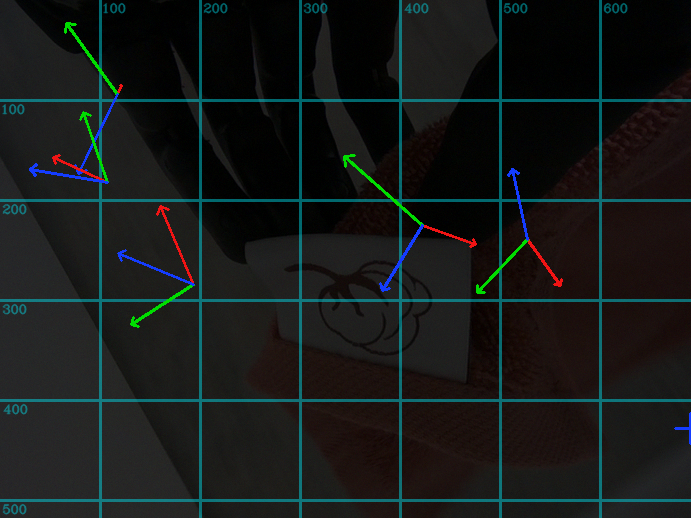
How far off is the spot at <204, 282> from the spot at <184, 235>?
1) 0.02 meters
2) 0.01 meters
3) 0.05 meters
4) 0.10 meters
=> 3
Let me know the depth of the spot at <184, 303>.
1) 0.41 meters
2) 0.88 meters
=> 1
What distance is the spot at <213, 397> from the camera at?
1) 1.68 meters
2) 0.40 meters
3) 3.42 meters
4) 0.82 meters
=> 2
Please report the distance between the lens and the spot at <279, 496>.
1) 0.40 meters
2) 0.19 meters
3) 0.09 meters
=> 1
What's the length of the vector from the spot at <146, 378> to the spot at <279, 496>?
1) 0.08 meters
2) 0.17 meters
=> 2
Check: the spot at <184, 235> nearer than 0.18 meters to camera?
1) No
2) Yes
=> 1
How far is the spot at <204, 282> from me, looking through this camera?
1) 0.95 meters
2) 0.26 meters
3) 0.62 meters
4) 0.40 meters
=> 4
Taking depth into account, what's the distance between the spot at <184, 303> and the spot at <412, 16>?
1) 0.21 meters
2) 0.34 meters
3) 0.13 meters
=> 2
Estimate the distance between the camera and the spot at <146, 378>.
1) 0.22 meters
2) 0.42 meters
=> 2
